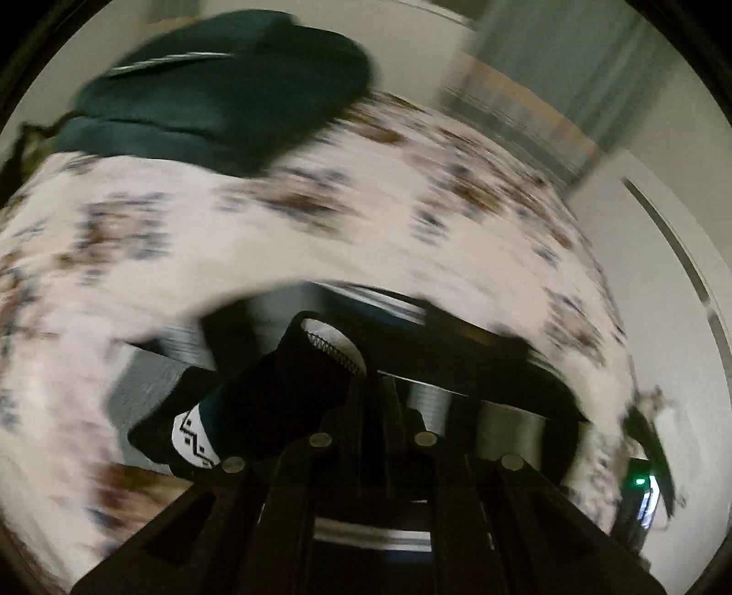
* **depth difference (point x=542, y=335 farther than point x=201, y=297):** 0.162 m
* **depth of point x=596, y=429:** 0.379 m
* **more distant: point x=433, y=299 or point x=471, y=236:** point x=471, y=236
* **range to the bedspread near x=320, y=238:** 0.387 m
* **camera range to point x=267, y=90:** 0.345 m
